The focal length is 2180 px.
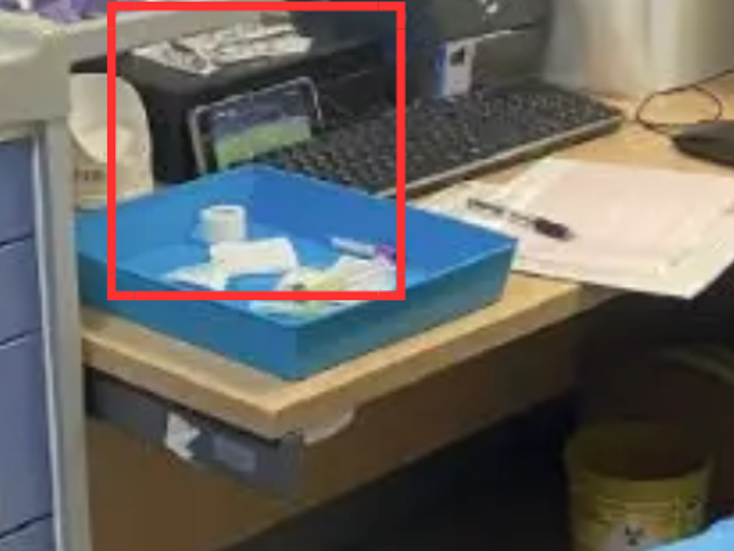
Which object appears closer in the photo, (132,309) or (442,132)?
(132,309)

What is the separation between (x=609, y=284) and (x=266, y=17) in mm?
599

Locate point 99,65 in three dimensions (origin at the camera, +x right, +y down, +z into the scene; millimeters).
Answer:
(-246, -194, 1997)

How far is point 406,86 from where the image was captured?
7.47 ft

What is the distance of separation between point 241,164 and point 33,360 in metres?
0.35

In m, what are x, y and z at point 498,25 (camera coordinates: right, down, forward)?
(0.14, -0.26, 2.32)

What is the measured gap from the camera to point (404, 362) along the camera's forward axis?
171 centimetres

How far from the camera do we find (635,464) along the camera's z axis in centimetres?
284

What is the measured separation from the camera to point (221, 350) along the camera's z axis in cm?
174

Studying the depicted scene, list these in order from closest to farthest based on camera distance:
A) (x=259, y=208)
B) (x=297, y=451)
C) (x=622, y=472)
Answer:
(x=297, y=451), (x=259, y=208), (x=622, y=472)

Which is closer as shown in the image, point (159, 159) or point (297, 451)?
point (297, 451)

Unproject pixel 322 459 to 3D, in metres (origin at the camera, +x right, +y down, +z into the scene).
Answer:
(-0.06, 0.23, 2.77)

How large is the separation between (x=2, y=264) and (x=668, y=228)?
602 millimetres

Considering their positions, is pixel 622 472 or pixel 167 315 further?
pixel 622 472

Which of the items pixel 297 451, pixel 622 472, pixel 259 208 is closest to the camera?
pixel 297 451

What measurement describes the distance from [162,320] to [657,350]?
1267 millimetres

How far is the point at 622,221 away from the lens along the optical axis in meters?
1.99

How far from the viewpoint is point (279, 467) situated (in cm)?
167

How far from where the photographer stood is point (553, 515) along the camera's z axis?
3.11 metres

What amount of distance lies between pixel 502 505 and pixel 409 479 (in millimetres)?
157

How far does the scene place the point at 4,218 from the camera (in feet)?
5.76

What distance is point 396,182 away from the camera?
2.04 meters

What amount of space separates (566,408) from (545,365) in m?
0.15
